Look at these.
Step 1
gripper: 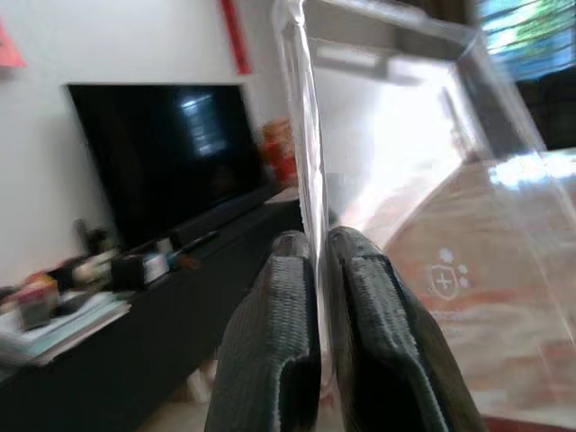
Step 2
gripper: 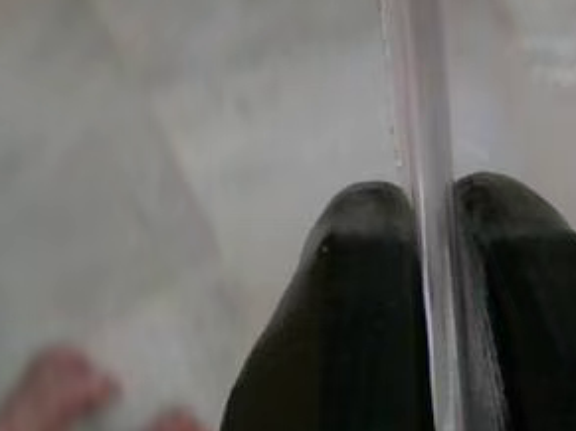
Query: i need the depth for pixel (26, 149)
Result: 90.5 cm from the camera.
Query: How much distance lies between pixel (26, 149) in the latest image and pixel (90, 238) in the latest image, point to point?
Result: They're about 12.7 cm apart.
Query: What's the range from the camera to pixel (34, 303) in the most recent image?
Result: I'd estimate 90.5 cm.
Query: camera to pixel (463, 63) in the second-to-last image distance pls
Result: It's 16.3 cm away.
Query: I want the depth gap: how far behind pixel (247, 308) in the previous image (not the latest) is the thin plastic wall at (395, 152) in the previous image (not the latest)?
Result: The thin plastic wall at (395, 152) in the previous image (not the latest) is farther by 7.9 cm.
